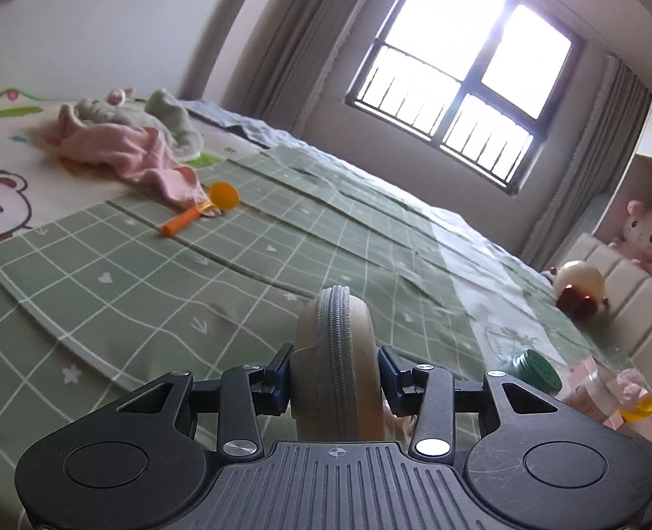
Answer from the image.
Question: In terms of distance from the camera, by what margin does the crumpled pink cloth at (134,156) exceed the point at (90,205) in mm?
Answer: 88 millimeters

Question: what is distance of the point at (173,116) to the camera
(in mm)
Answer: 584 millimeters

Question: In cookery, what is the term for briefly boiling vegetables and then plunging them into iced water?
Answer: Blanching

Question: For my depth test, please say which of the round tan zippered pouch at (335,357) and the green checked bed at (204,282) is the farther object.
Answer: the green checked bed

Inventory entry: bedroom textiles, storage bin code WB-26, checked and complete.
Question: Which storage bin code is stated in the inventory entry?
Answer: WB-26

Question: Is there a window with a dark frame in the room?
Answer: Yes, there is.

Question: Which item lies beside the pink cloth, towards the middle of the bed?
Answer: An orange-handled object with a rounded yellow-orange end lies next to the pink cloth.

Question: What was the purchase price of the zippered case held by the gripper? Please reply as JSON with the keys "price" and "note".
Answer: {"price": null, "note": "The price cannot be determined from the photo."}

